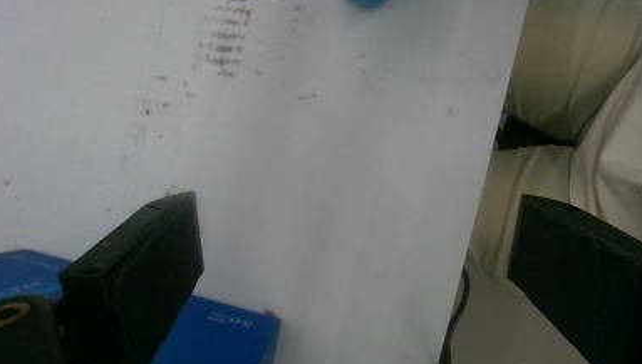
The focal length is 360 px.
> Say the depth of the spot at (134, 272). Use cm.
6.5 centimeters
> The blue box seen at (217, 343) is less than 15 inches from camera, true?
yes
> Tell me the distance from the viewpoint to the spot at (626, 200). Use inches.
13.7 inches
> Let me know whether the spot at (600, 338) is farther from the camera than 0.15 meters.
no
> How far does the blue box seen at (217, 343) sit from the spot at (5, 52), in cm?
33.3 centimeters
